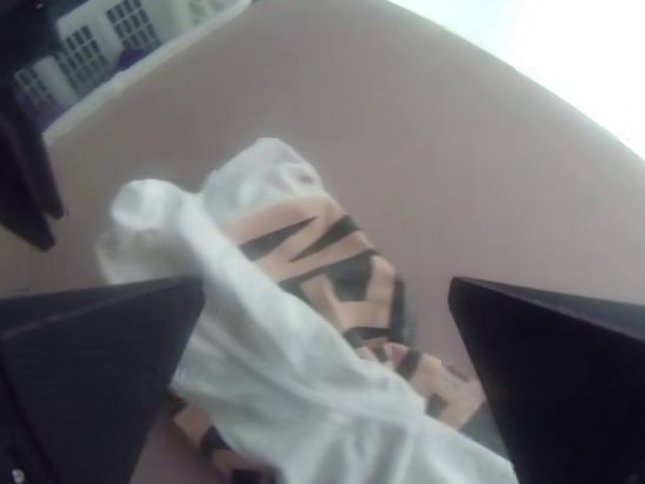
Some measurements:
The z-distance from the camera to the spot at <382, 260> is 10 inches.
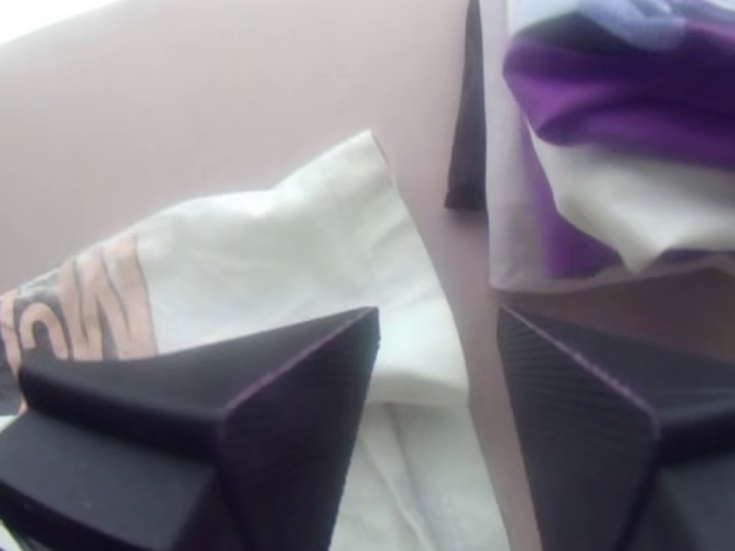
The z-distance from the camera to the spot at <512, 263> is 8 inches.
